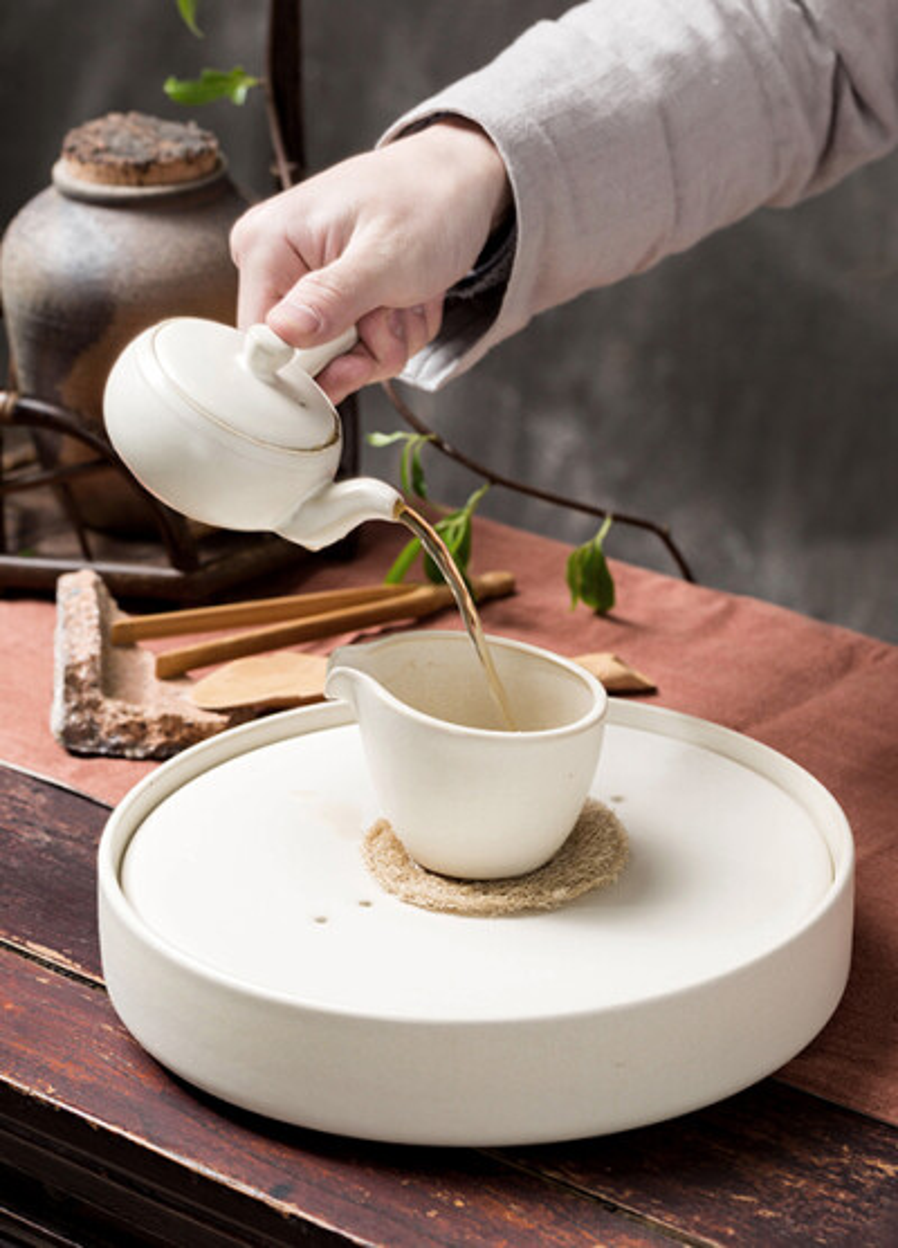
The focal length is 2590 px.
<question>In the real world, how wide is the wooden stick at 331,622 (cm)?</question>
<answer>roughly 1.1 centimeters</answer>
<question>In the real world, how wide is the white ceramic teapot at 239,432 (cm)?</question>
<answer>roughly 10.9 centimeters</answer>
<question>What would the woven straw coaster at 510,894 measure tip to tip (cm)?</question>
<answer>That's around 8.8 centimeters.</answer>
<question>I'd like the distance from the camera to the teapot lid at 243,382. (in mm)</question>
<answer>That's 898 millimeters.</answer>
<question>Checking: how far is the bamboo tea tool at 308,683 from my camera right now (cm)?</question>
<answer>114.1 centimeters from the camera.</answer>
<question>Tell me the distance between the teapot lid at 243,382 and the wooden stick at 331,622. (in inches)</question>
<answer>Looks like 13.2 inches.</answer>
